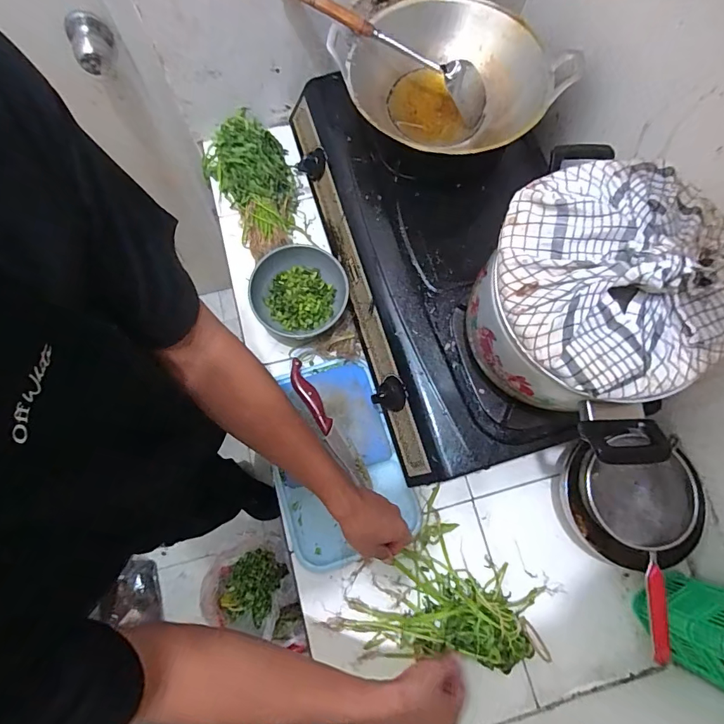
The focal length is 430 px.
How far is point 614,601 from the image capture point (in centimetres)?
66.2

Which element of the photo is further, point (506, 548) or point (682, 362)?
point (506, 548)

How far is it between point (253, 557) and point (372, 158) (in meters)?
0.938

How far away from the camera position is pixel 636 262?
0.393 m

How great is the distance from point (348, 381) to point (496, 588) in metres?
0.387

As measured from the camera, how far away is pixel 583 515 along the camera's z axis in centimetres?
64.4

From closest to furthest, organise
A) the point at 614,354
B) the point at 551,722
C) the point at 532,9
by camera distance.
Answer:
1. the point at 614,354
2. the point at 551,722
3. the point at 532,9

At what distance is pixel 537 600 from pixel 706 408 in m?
0.363

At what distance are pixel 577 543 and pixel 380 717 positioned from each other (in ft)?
1.337

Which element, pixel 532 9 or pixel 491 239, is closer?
pixel 491 239

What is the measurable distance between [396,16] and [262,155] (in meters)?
0.294

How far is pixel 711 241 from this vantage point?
1.420 feet

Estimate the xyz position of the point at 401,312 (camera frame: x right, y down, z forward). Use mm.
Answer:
(58, -74, 635)

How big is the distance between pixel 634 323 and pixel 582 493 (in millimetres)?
319

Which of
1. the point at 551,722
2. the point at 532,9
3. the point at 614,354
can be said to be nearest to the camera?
the point at 614,354

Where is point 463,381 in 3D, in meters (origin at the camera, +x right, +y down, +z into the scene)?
(0.144, 0.028, 0.615)

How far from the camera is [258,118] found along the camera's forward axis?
0.790m

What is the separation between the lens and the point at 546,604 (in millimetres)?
652

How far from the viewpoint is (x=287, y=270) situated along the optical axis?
0.729m

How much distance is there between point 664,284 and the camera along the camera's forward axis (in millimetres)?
387

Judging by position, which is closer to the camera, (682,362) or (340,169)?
(682,362)

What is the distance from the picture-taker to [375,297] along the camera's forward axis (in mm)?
655

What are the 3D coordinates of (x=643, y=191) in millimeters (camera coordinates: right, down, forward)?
(278, -169, 429)
